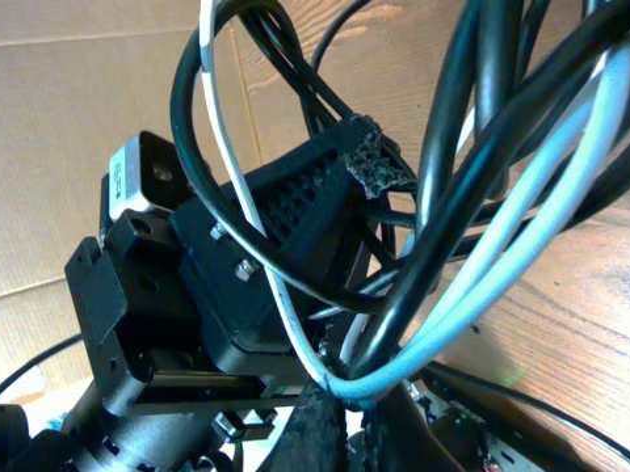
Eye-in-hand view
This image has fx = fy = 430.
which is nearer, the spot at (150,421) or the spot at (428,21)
Looks like the spot at (150,421).
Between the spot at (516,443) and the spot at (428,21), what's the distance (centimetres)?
I'd say 37.2 cm.
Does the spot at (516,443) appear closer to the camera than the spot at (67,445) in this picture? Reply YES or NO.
NO
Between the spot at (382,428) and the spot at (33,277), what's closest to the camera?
The closer one is the spot at (382,428).
